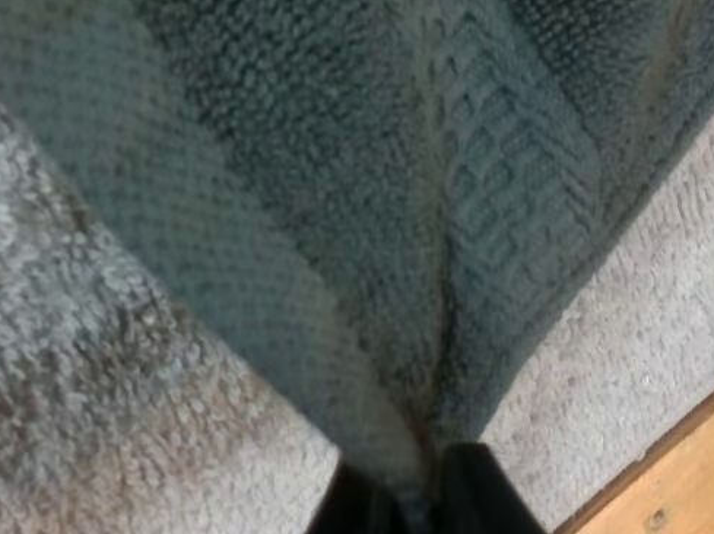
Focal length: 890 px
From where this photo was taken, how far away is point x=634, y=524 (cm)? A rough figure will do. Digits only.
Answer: 22
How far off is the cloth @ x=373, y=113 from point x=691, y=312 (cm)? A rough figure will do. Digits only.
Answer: 12
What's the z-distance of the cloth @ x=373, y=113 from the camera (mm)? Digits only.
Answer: 109
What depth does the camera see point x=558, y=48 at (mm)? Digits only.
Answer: 120
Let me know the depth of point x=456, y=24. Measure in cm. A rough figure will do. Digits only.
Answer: 11
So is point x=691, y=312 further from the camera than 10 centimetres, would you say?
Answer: yes
